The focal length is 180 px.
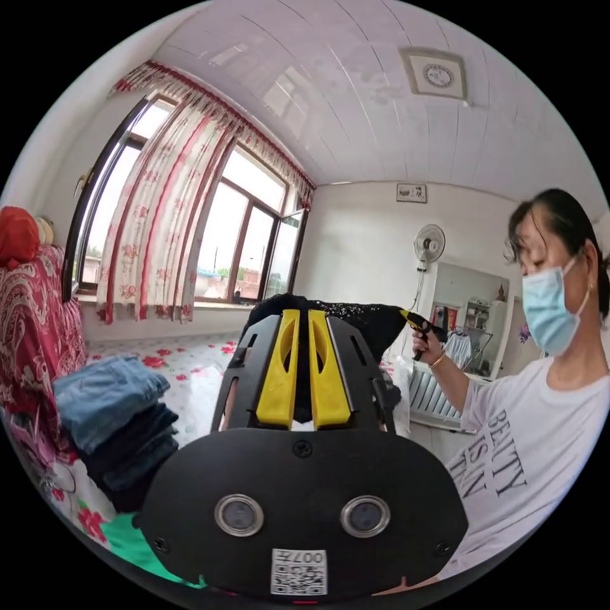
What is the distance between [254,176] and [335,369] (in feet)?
8.47

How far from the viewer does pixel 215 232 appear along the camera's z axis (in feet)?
5.65

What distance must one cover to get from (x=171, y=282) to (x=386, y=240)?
2.45m

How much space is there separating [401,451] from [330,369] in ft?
0.15

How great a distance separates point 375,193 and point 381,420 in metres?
2.79

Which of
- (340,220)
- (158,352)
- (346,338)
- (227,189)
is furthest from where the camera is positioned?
(340,220)

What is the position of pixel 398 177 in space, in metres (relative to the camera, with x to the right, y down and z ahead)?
(1.237, -1.811, 1.845)

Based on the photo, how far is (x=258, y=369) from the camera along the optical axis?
7.6 cm

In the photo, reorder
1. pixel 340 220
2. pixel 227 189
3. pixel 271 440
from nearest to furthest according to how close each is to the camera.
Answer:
pixel 271 440 → pixel 227 189 → pixel 340 220

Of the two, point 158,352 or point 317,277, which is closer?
point 158,352

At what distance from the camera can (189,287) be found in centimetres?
139.5

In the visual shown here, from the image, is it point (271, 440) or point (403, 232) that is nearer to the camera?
point (271, 440)

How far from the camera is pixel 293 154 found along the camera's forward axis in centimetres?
176.8

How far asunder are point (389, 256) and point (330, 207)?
43.88 inches

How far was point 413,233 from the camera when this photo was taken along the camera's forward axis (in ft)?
6.38

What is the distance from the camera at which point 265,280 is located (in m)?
2.57

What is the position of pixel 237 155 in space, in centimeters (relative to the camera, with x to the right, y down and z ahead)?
(-81.3, -181.6, 153.6)

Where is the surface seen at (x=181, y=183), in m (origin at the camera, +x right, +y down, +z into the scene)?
(-1.065, -1.073, 1.058)

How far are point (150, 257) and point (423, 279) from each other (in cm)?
287.4

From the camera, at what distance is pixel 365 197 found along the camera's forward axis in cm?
215.2

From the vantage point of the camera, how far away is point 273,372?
0.08m

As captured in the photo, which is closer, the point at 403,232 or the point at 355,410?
the point at 355,410

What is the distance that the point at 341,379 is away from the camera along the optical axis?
76 millimetres
